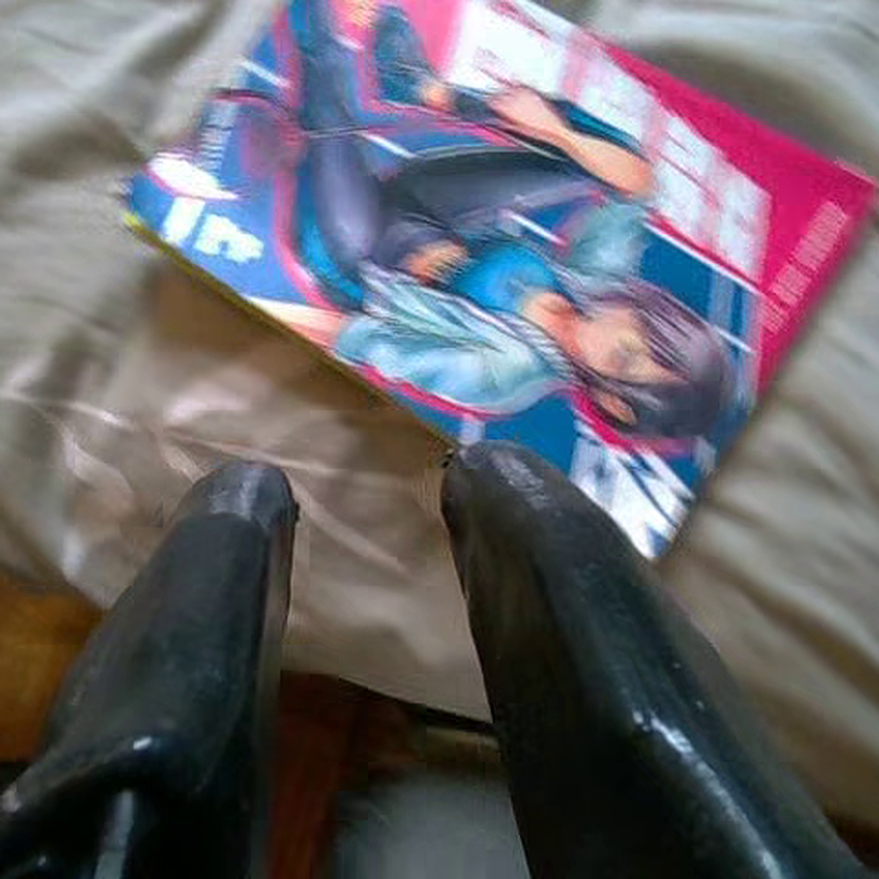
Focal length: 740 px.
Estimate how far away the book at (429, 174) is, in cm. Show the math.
True size ≈ 21.5 cm
Endpoints: (240, 64), (772, 375)
Size in the image = sqrt((772 - 240)^2 + (375 - 64)^2) = 616 px
Distance = focal length * true size / size in the image = 740 * 21.5 / 616 = 25.8 cm
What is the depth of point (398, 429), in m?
0.264
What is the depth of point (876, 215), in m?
0.249
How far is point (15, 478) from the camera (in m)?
0.298
